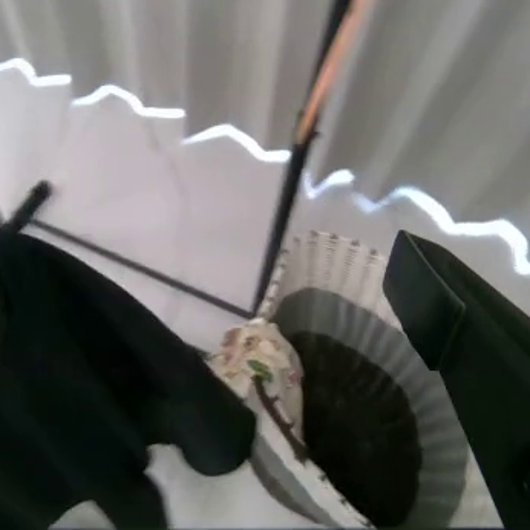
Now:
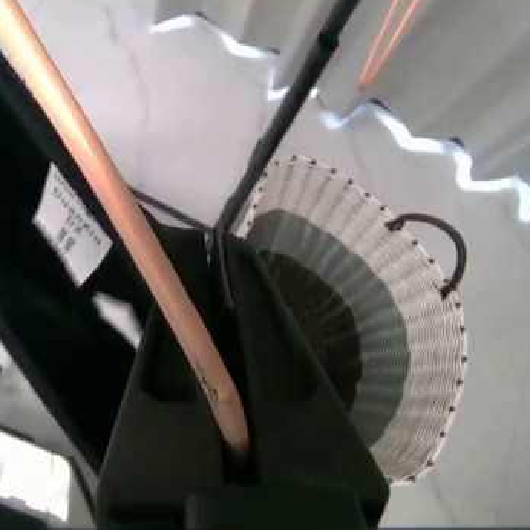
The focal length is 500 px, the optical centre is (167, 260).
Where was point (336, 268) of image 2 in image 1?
[379, 345]
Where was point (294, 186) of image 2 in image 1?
[320, 262]
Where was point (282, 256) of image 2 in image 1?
[323, 337]
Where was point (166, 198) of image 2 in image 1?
[206, 288]
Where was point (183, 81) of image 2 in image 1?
[218, 180]
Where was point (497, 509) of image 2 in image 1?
out of view
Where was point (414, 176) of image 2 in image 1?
[465, 250]
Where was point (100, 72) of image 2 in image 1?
[141, 178]
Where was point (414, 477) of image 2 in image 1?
out of view
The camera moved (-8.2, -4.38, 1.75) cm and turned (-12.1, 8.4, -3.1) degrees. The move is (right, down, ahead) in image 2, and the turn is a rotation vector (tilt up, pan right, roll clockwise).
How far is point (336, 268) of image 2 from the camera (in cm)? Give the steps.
In image 1: (379, 345)
Lens distortion: small
Without the rotation = (379, 345) rotated by (12.1, -8.4, 3.1) degrees = (293, 246)
Shift in x = 293 - 336 = -43 px
Pixels from centre = 293 - 167 = 126 px
Depth = (focal length × move right - pixels from centre × move ahead) / shift = (500 × (-8.2) - 126 × 1.75) / (-43) = (-4100 - 220.5) / (-43) = -4320.5 / (-43) = 100.5 cm
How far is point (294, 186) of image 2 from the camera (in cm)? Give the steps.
In image 1: (320, 262)
Lens distortion: small
Without the rotation = (320, 262) rotated by (12.1, -8.4, 3.1) degrees = (247, 163)
Shift in x = 247 - 294 = -47 px
Pixels from centre = 247 - 167 = 80 px
Depth = (focal length × move right - pixels from centre × move ahead) / shift = (500 × (-8.2) - 80 × 1.75) / (-47) = (-4100 - 140) / (-47) = -4240 / (-47) = 90.2 cm
